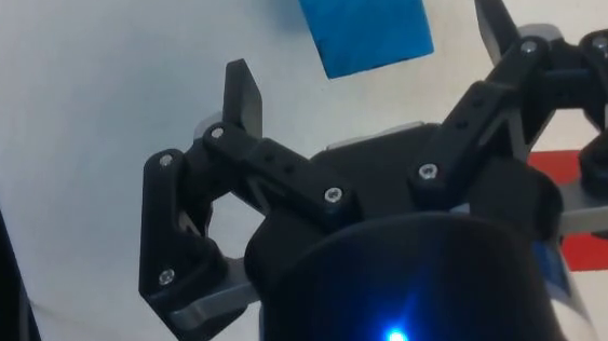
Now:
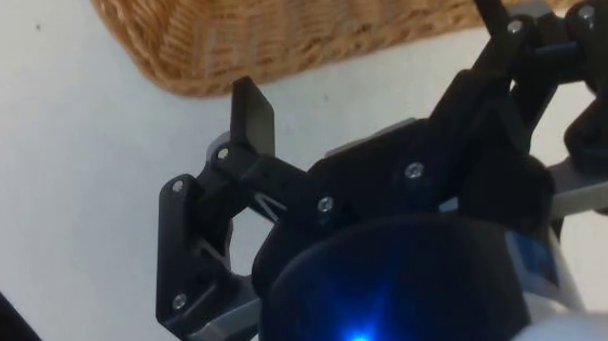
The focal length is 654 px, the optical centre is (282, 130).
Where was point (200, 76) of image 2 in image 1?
out of view
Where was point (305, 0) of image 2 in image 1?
out of view
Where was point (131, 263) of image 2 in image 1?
[181, 5]
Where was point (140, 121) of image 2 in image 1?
out of view
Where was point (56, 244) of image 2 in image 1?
out of view
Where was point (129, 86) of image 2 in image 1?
out of view
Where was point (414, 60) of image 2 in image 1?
out of view
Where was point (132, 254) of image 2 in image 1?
out of view
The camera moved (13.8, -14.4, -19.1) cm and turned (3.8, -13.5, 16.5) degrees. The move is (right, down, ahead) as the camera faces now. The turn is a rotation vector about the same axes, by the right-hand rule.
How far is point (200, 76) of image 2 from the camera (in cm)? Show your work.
Same point in image 1: out of view, so can't triangulate
Depth by eye ≈ 37.0 cm
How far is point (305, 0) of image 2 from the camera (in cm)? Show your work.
Same point in image 1: out of view, so can't triangulate
Depth by eye ≈ 37.3 cm
